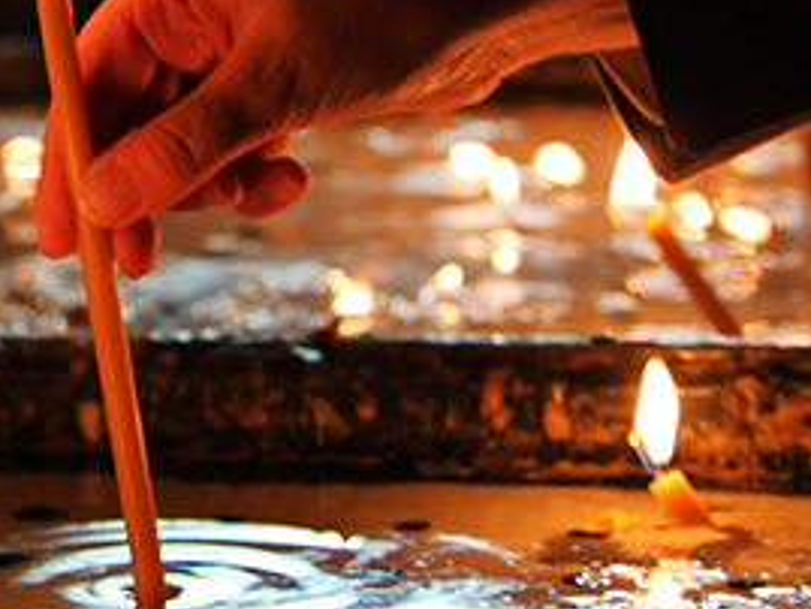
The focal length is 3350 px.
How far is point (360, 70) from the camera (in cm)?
84.4
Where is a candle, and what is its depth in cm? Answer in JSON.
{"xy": [94, 248], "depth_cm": 82.4}
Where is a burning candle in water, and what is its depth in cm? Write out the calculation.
Location: (661, 441)
Edge pixels: (652, 357), (682, 523)
Size in the image = √((682 − 652)² + (523 − 357)²) = 169 px
Real size ≈ 4.5 cm
Distance = focal length × real size ÷ size in the image = 3350 × 4.5 ÷ 169 = 89.2 cm
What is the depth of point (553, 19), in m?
0.864
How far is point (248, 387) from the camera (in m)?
0.959
